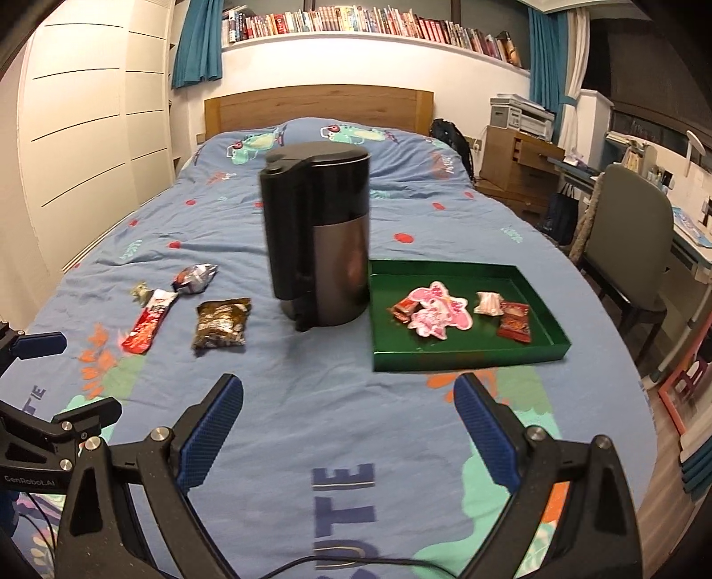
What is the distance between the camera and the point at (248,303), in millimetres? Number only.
400
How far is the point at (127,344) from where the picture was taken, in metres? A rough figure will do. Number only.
0.33
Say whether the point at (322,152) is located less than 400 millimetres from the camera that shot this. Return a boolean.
True
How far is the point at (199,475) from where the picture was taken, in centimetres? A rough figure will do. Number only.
7
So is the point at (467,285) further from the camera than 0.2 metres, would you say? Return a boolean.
True
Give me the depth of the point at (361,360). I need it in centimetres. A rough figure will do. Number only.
34
